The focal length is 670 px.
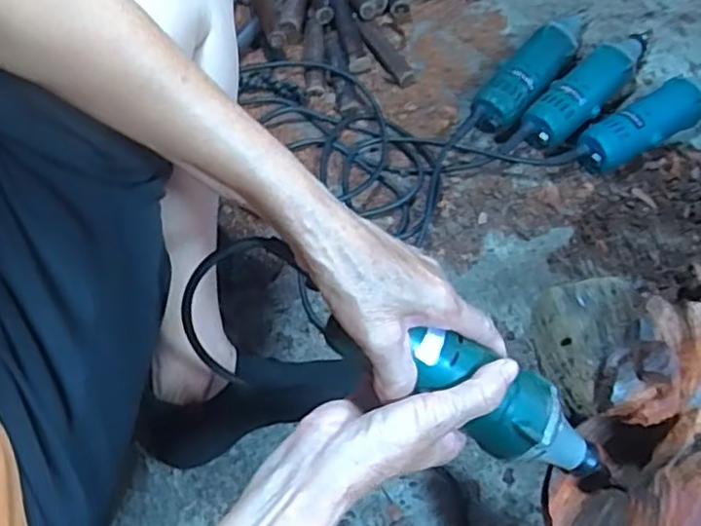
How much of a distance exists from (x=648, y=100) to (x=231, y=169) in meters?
0.569

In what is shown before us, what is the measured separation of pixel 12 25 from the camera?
0.302 m

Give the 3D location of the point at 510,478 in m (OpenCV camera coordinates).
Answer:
(0.144, 0.194, 0.604)

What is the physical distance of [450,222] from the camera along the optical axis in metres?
0.713

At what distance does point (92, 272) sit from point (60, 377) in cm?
6.8

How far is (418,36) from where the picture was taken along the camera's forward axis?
83.5cm

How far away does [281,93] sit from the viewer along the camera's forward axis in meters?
0.775

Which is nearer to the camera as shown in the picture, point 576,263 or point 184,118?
point 184,118

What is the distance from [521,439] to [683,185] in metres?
0.458

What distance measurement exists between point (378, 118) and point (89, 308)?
45.8 centimetres

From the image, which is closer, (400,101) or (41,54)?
(41,54)

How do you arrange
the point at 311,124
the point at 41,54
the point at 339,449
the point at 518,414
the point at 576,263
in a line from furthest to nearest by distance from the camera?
the point at 311,124
the point at 576,263
the point at 518,414
the point at 339,449
the point at 41,54

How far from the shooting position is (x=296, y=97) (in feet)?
2.542

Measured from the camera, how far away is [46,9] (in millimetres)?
299

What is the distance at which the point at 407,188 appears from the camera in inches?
28.84

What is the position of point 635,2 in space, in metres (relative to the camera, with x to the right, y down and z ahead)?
(0.372, -0.340, 0.875)

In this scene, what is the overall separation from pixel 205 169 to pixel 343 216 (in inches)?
2.94

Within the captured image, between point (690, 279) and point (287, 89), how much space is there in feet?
1.575

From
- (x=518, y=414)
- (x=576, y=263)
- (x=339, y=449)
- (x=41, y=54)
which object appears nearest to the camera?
(x=41, y=54)

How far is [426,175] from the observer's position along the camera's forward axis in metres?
0.734

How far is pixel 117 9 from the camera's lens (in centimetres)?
31.1

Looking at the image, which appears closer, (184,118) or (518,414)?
(184,118)

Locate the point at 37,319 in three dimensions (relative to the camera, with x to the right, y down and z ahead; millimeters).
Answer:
(-187, 34, 400)
